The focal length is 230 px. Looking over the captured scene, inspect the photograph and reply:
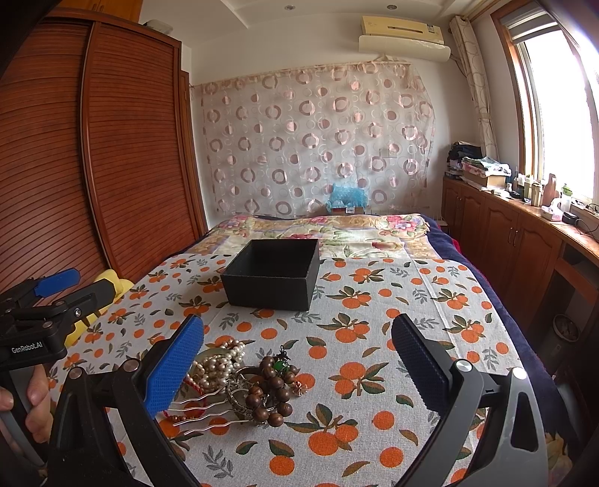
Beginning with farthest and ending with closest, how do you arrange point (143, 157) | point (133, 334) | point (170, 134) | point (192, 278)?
point (170, 134)
point (143, 157)
point (192, 278)
point (133, 334)

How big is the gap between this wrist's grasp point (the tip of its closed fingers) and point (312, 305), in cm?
20.5

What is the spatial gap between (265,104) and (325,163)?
32.51 inches

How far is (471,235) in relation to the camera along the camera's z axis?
1438 millimetres

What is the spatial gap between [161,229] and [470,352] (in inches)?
52.70

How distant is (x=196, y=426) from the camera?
0.16 m

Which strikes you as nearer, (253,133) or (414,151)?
(414,151)

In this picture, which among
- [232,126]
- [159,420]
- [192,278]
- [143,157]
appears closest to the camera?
[159,420]

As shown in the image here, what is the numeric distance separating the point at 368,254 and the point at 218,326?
0.87m

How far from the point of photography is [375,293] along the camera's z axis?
336mm

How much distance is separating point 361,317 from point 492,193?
1570 mm

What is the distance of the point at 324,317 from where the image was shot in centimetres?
30.6

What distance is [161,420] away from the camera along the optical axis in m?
0.16

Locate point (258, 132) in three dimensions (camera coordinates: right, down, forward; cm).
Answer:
(-38.5, -115.1, 197.5)

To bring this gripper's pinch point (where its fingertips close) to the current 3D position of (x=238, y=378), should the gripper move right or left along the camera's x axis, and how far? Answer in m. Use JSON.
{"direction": "left", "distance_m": 0.062}

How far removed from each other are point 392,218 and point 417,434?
1.44 m

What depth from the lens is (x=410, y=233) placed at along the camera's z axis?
124.1cm

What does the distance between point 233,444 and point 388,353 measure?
0.19 metres

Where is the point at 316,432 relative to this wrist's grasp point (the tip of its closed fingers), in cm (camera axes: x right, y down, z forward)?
(1.5, 12.6, 3.2)

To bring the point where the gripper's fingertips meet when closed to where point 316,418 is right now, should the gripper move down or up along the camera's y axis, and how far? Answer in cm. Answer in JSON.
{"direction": "down", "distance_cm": 11.9}

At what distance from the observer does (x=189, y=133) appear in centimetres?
192.4

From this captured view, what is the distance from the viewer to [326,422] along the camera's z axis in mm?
170

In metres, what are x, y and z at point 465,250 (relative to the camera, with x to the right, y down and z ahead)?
(1.380, -0.019, 1.536)

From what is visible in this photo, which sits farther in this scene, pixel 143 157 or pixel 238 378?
pixel 143 157

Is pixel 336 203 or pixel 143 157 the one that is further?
pixel 336 203

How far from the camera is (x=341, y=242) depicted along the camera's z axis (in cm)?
121.4

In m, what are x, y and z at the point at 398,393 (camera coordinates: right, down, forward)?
(0.100, 0.142, 0.184)
